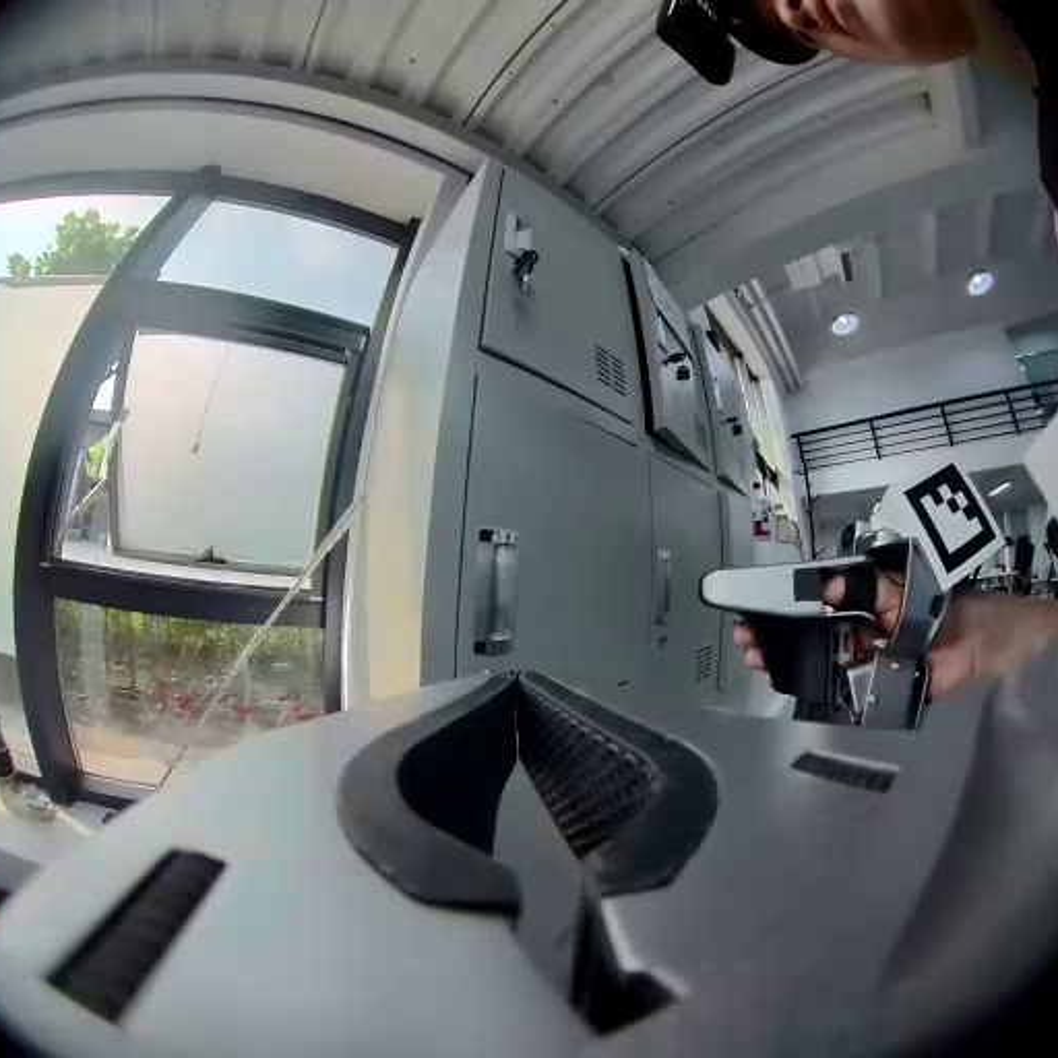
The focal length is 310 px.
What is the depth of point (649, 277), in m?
0.51
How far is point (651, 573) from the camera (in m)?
0.41
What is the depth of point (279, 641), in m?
0.70
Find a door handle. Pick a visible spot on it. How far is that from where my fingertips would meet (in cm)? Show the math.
Where the fingertips would meet: pixel (528, 667), depth ≈ 11.0 cm
Door handle: pixel (494, 589), depth ≈ 27.0 cm
Forward = object depth - fingertip depth = 27.0 - 11.0 = 16.0 cm
Right of the fingertips ≈ -1.8 cm
Down from the fingertips ≈ 0.4 cm
Distance = sqrt(forward^2 + right^2 + down^2) = sqrt(16.0^2 + (-1.8)^2 + 0.4^2) = 16.1 cm
